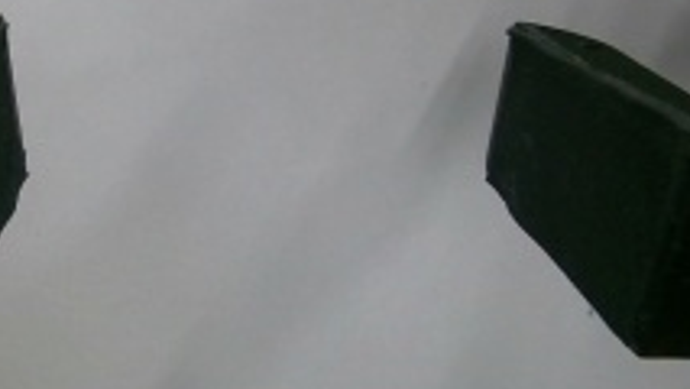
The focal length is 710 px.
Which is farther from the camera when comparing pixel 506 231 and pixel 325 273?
pixel 506 231

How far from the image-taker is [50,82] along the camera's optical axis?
0.217 m

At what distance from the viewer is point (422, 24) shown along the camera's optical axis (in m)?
0.271

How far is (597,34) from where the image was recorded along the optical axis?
0.291 metres

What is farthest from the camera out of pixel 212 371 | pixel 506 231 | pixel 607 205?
pixel 506 231

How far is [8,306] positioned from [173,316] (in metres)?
0.045

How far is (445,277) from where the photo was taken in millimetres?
219

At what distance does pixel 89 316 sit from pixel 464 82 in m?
0.153

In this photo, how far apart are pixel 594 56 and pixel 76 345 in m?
0.143

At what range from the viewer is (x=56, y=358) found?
17.6cm

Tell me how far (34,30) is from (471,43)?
0.160m

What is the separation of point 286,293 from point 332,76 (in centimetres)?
8.3

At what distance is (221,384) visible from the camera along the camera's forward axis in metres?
0.185

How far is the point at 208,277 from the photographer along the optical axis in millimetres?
199

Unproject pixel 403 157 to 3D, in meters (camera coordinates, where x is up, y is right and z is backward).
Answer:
(0.013, 0.018, -0.237)

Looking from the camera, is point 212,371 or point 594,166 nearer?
point 594,166

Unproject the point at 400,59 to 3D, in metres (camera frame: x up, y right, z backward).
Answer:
(0.049, 0.019, -0.259)

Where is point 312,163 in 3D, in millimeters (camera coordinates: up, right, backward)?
(10, -11, -227)

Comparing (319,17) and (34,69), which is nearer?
(34,69)

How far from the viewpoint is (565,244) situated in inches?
4.06

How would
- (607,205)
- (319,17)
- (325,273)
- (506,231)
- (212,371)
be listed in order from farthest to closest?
1. (319,17)
2. (506,231)
3. (325,273)
4. (212,371)
5. (607,205)

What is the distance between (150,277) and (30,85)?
78 mm

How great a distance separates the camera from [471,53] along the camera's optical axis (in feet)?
0.884
